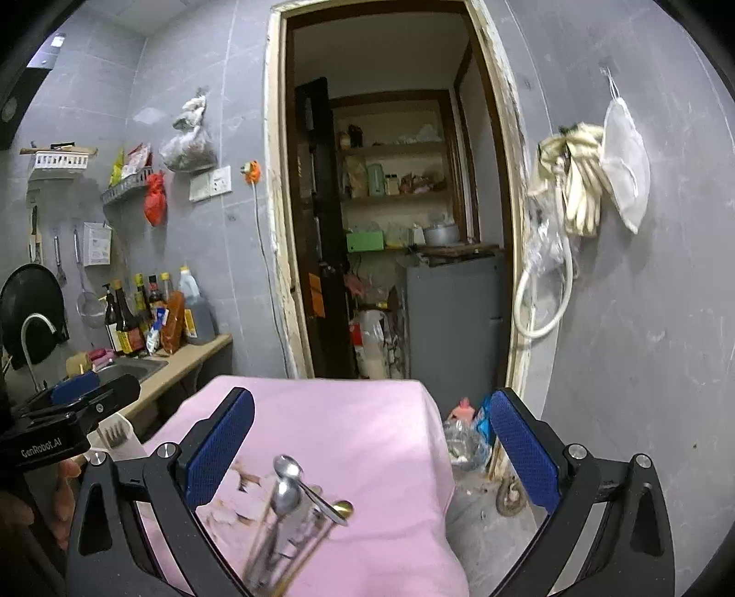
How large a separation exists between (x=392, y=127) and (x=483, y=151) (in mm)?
842

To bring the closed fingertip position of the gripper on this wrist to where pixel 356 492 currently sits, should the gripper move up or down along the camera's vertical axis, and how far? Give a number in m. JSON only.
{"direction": "down", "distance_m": 0.186}

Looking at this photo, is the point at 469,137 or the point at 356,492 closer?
the point at 356,492

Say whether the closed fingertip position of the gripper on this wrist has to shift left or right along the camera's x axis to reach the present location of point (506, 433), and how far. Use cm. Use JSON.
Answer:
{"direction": "right", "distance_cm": 5.0}

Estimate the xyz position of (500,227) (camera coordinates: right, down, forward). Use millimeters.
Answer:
(666, -418, 1285)

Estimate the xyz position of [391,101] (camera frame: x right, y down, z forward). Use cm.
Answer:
(16.4, -154.3, 166.9)

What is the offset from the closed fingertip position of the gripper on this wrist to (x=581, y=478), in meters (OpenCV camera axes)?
(0.056, 0.009, -0.080)

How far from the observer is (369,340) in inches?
69.94

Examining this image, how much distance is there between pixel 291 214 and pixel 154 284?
1.920 feet

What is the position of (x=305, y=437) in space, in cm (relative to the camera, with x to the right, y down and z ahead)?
(-9.8, 19.7, 39.6)

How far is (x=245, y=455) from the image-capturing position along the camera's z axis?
0.348 metres

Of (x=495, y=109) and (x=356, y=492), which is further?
(x=495, y=109)

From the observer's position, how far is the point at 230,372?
36.16 inches

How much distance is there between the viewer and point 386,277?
82.71 inches

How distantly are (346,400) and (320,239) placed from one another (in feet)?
4.220

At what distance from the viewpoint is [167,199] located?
2.512ft

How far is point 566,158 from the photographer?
0.469 meters

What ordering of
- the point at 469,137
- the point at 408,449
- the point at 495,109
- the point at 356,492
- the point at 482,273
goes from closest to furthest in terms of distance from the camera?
the point at 356,492 → the point at 408,449 → the point at 495,109 → the point at 482,273 → the point at 469,137

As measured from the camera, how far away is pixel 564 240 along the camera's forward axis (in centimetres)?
54.7

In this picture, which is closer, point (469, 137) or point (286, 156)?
point (286, 156)

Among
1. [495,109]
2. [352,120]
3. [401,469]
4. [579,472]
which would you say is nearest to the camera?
[579,472]

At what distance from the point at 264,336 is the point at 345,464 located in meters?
0.623

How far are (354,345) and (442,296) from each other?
0.795 m

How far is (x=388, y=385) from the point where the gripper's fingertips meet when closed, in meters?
0.417

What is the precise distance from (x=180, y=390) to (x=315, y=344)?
1.734 ft

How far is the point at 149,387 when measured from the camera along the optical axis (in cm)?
51.9

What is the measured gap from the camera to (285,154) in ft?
2.453
